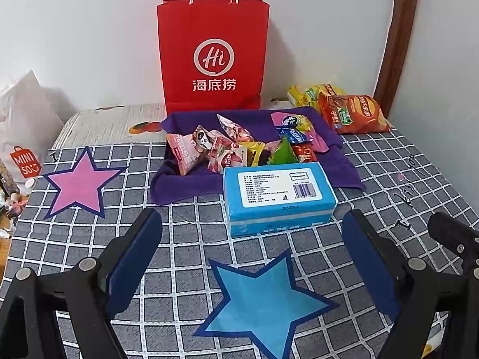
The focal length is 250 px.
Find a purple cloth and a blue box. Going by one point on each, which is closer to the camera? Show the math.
Purple cloth: pixel (168, 188), depth ~ 38.0 cm
Blue box: pixel (289, 196), depth ~ 34.3 cm
Depths: 34.3 < 38.0
Closer: blue box
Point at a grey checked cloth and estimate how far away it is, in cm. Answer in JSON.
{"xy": [337, 346], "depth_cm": 21.5}
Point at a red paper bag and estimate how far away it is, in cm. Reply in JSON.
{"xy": [211, 42], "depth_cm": 47.9}
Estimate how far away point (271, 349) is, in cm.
21.5
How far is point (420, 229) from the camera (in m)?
0.35
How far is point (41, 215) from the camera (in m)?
0.31
